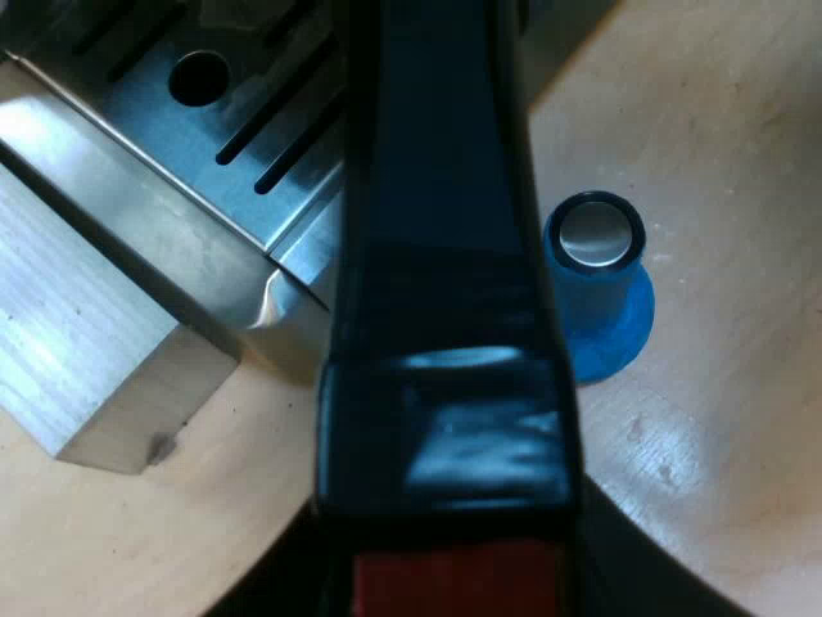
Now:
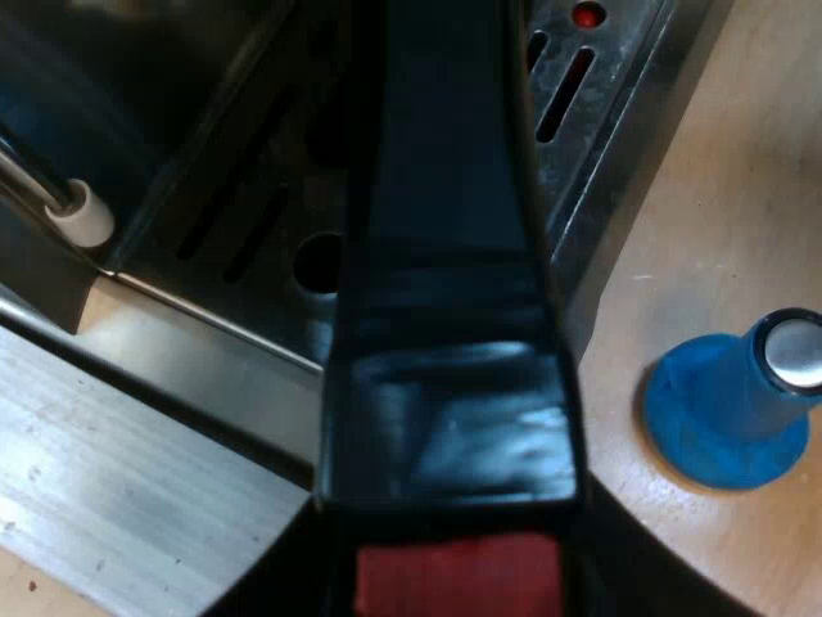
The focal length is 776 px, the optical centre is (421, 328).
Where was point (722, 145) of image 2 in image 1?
[664, 53]
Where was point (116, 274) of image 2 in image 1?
[19, 59]
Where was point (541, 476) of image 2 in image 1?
moved
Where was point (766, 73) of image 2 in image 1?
out of view
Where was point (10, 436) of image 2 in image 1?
out of view
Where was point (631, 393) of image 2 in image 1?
hidden
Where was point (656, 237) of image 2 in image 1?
[570, 133]
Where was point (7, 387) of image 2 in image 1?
out of view
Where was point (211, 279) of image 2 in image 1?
[97, 77]
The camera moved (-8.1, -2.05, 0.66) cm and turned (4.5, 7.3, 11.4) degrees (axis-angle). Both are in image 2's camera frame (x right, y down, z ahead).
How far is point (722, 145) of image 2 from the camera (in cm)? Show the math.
Match in image 1: (664, 53)
Lens distortion: small
Without the rotation = (664, 53) rotated by (-4.5, -7.3, -11.4) degrees = (505, 95)
Parallax in x = 505 - 722 = -217 px
Pixels from centre = 505 - 421 = 84 px
Depth = (focal length · move right - pixels from centre · move ahead) / parallax = (776 · (-8.1) - 84 · 0.66) / (-217) = (-6285.6 - 55.44) / (-217) = -6341.04 / (-217) = 29.2 cm
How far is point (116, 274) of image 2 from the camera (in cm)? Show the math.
Match in image 1: (19, 59)
Lens distortion: small
Without the rotation = (19, 59) rotated by (-4.5, -7.3, -11.4) degrees = (-149, 205)
Parallax in x = -149 - 116 = -265 px
Pixels from centre = -149 - 421 = -570 px
Depth = (focal length · move right - pixels from centre · move ahead) / parallax = (776 · (-8.1) - (-570) · 0.66) / (-265) = (-6285.6 - (-376.2)) / (-265) = -5909.4 / (-265) = 22.3 cm
